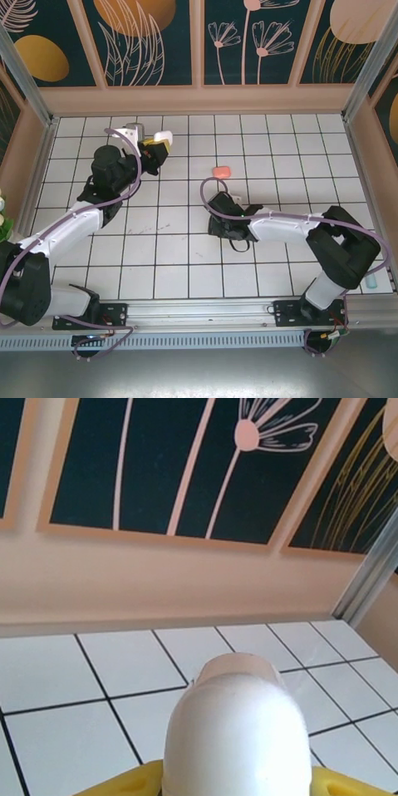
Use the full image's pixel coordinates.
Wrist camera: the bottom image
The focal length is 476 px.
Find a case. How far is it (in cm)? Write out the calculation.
Location: (236, 777)
Opposite edges: (162, 778), (310, 778)
Size in the image = 310 - 162 = 148 px
Actual size ≈ 2.2 cm
Distance from the camera = focal length × actual size / size in the image = 476 × 2.2 / 148 = 7.1 cm
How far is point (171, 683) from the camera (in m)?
0.525
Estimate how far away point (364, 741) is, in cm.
58.7
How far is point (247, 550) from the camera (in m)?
0.657
